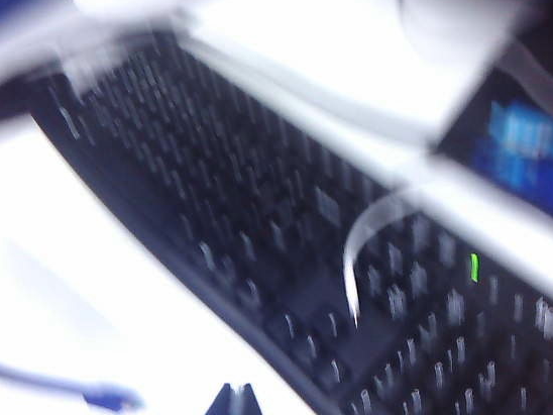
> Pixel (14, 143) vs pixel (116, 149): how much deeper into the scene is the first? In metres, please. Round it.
Around 0.07 m
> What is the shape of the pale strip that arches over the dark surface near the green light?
A curved hook shape
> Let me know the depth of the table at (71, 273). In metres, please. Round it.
Around 0.37 m
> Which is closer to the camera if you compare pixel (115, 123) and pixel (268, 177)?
Pixel (268, 177)
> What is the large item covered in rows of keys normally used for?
It is used for typing text and commands into a computer.
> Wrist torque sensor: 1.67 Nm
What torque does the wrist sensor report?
1.67 Nm
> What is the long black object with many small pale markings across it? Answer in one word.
Keyboard
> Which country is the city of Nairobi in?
Kenya
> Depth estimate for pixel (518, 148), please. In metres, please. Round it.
Around 0.34 m
